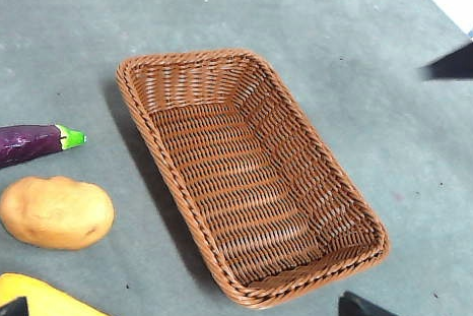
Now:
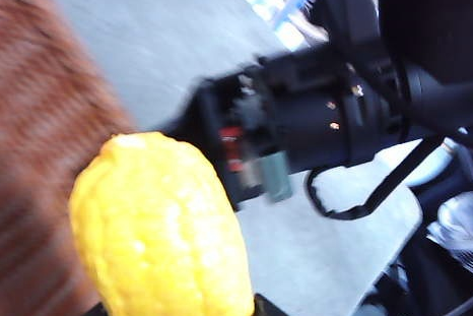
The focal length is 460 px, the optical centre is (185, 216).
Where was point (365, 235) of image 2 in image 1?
out of view
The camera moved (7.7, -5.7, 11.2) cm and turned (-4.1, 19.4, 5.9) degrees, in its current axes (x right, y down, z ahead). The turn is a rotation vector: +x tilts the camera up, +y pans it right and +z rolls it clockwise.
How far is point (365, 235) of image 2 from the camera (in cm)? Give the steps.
Same point in image 1: out of view, so can't triangulate
Depth by eye ~ 67.4 cm
